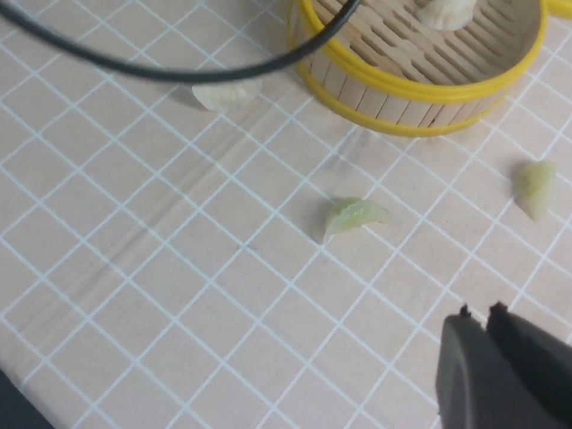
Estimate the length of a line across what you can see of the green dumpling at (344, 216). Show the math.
Real size ~ 4.6 cm
Endpoints: (324, 223), (379, 205)
Size in the image = sqrt((379 - 324)**2 + (223 - 205)**2) = 58 px
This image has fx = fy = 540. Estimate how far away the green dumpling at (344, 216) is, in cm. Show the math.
Depth = focal length * real size / size in the image = 540 * 4.6 / 58 = 42.8 cm
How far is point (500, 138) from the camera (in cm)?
49.9
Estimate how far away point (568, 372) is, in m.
0.086
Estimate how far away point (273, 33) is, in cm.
52.2
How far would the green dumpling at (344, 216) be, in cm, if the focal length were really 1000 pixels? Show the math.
Depth = focal length * real size / size in the image = 1000 * 4.6 / 58 = 79.3 cm
